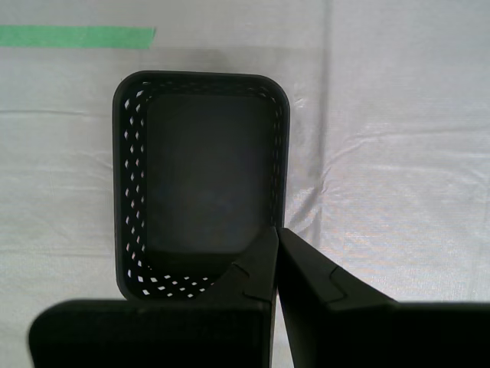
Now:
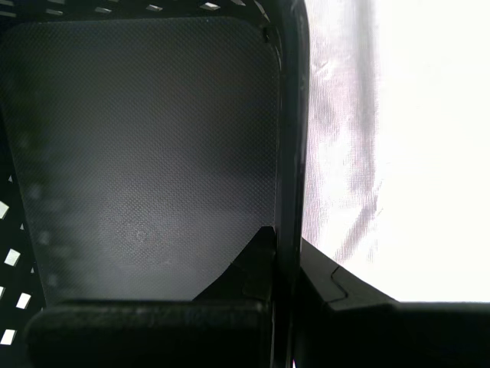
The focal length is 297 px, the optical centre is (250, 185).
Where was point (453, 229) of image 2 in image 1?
[367, 207]
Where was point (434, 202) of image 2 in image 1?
[357, 188]
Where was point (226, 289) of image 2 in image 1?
on the gripper
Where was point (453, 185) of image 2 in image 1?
[369, 180]
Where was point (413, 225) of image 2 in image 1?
[344, 202]
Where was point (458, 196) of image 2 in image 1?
[371, 187]
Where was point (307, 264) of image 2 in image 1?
on the gripper
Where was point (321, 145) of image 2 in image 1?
[293, 146]
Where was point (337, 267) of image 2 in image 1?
on the gripper
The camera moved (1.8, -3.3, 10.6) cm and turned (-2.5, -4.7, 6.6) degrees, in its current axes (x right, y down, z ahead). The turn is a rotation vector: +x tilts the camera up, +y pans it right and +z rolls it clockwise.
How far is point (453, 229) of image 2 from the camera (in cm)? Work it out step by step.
Match in image 1: (367, 207)
Lens distortion: small
Corrected for the turn = (367, 207) rotated by (2.5, 4.7, -6.6) degrees = (397, 179)
Shift in x = 397 - 453 = -56 px
Pixels from centre = 397 - 250 = 147 px
Depth = (focal length * move right - pixels from centre * move ahead) / shift = (297 * 1.8 - 147 * 10.6) / (-56) = (534.6 - 1558.2) / (-56) = -1023.6 / (-56) = 18.3 cm
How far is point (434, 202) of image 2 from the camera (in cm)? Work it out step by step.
Match in image 1: (357, 188)
Lens distortion: small
Corrected for the turn = (357, 188) rotated by (2.5, 4.7, -6.6) degrees = (384, 161)
Shift in x = 384 - 434 = -50 px
Pixels from centre = 384 - 250 = 134 px
Depth = (focal length * move right - pixels from centre * move ahead) / shift = (297 * 1.8 - 134 * 10.6) / (-50) = (534.6 - 1420.4) / (-50) = -885.8 / (-50) = 17.7 cm
